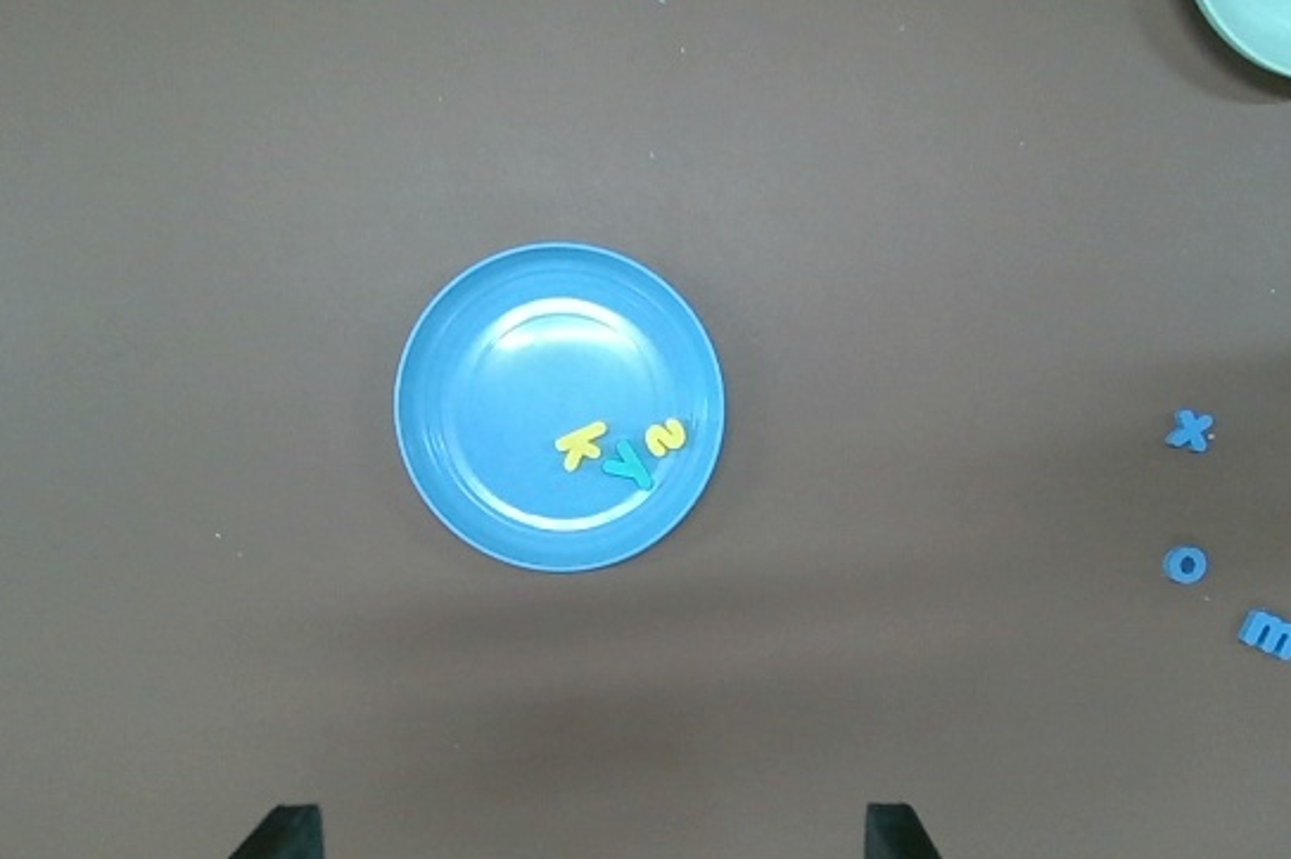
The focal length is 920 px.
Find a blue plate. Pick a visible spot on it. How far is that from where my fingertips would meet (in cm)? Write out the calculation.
Where the fingertips would meet: pixel (597, 825), depth ≈ 16.4 cm
Blue plate: pixel (561, 406), depth ≈ 57.2 cm
Ahead = object depth - fingertip depth = 57.2 - 16.4 = 40.8 cm
Right of the fingertips ≈ -4.8 cm
Down from the fingertips ≈ -10.6 cm
Straight-line distance = √(ahead² + right² + down²) = √(40.8² + (-4.8)² + (-10.6)²) = 42.4 cm
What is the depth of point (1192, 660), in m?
0.613
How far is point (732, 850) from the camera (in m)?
0.613
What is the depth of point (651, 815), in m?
0.608
